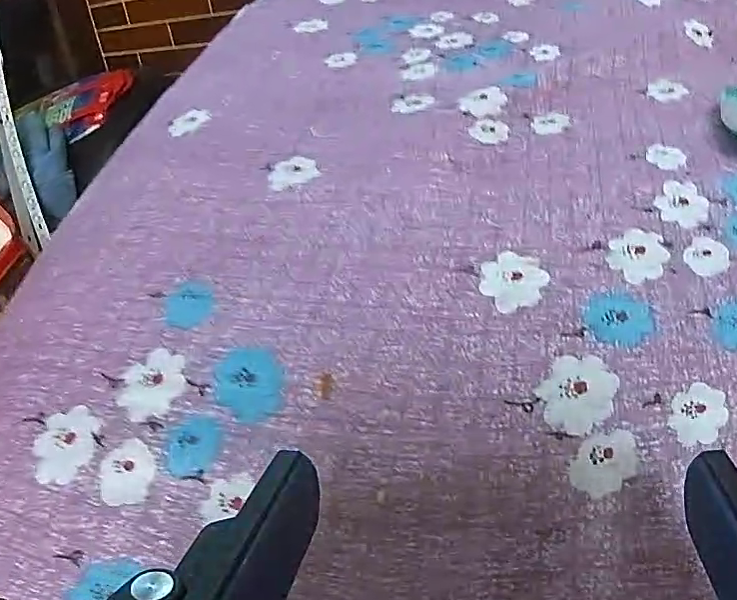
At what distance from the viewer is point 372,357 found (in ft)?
0.595

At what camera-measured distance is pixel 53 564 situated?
14.5cm

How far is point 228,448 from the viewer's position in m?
0.166

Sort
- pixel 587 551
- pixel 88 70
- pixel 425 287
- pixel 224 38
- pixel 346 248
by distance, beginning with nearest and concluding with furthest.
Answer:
1. pixel 587 551
2. pixel 425 287
3. pixel 346 248
4. pixel 224 38
5. pixel 88 70

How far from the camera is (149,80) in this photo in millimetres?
966

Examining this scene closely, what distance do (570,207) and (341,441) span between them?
0.402 ft

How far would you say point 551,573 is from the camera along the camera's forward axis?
12.7cm

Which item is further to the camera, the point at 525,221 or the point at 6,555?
the point at 525,221

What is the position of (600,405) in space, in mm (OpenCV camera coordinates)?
(62, 29, 155)

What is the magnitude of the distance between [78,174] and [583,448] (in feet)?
2.928

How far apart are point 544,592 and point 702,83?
10.94 inches

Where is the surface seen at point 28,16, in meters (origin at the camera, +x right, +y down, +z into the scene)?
(-0.682, -0.520, 0.956)

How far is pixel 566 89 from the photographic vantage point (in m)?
0.285

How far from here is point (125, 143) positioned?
31.5 centimetres

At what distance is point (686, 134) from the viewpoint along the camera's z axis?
0.244 meters

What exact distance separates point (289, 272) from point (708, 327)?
0.140 meters

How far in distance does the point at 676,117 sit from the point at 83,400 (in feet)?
0.905

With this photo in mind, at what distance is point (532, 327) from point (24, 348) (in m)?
0.184

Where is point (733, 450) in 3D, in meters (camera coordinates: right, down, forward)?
(0.094, 0.041, 0.137)

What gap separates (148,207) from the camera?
0.850ft

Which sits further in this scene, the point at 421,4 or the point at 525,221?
the point at 421,4

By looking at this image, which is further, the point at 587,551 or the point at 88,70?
the point at 88,70

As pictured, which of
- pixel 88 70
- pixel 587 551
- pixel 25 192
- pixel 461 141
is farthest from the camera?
pixel 88 70
